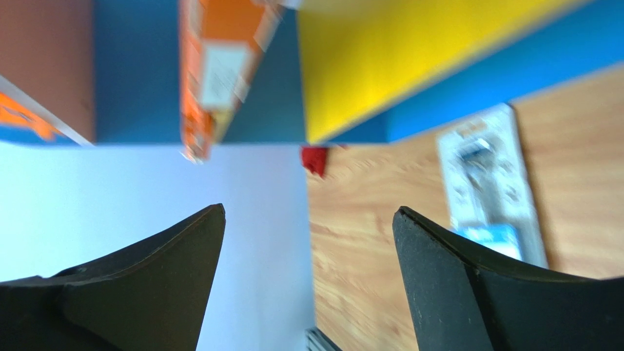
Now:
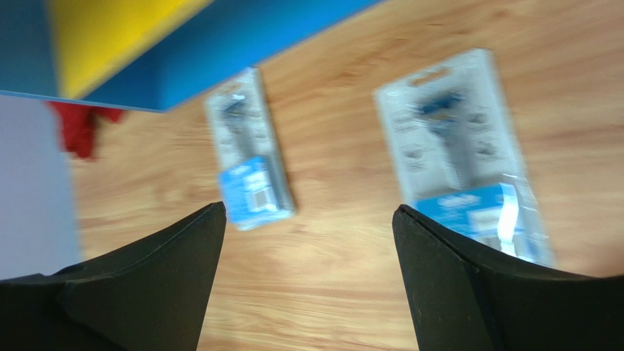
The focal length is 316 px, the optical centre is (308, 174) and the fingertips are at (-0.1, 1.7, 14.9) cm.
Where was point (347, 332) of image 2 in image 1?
out of view
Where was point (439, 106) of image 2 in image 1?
out of view
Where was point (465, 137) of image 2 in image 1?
out of view
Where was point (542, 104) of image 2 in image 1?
out of view
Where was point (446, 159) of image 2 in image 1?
out of view
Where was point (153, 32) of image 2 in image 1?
[393, 97]
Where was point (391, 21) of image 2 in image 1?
out of view
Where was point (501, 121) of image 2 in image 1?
out of view
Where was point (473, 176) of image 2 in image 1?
out of view
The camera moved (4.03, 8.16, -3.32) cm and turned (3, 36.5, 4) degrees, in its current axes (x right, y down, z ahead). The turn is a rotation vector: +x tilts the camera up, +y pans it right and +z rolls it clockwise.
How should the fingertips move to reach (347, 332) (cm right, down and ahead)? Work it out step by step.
In image 1: out of view, so can't triangulate
Depth ~ 35.7 cm
Right of the camera ~ 4.5 cm
Down from the camera ~ 18.1 cm
Offset = (right, down, depth) - fingertips = (4.5, 18.1, 35.7) - (-0.1, 1.7, 14.9) = (4.6, 16.4, 20.8) cm
Is that point where the fingertips would close? no
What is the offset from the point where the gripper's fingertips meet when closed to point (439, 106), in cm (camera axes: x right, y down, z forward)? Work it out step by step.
In image 1: out of view, so can't triangulate
Depth ~ 28.7 cm
Right of the camera ~ 12.1 cm
Down from the camera ~ -6.2 cm
Offset = (right, down, depth) - fingertips = (12.1, -6.2, 28.7) - (-0.1, 1.7, 14.9) = (12.2, -7.9, 13.8) cm
Is that point where the fingertips would close? no
